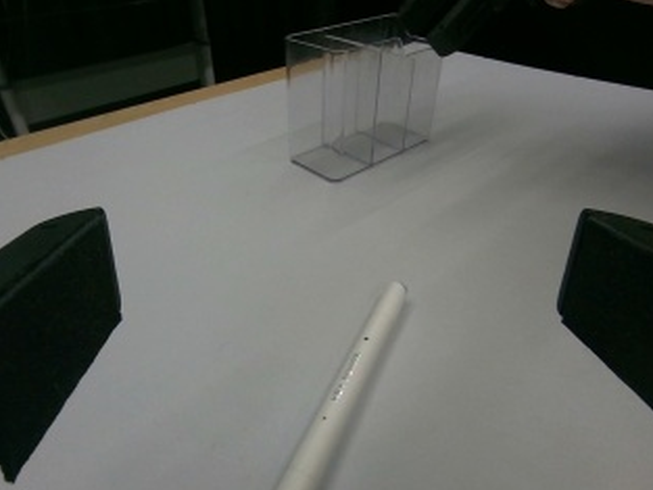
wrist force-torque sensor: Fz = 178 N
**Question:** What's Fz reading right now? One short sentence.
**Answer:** Fz is reading 178 N.

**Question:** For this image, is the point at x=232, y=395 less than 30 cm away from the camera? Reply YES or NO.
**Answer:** YES

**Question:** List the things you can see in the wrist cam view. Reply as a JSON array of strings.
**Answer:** ["white pen", "clear plastic holder", "table", "black gripper fingers"]

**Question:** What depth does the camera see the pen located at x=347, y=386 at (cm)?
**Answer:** 20 cm

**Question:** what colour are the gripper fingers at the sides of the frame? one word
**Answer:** Black

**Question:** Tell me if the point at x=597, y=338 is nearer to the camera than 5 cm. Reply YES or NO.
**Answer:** NO

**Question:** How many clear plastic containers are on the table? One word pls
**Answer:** One

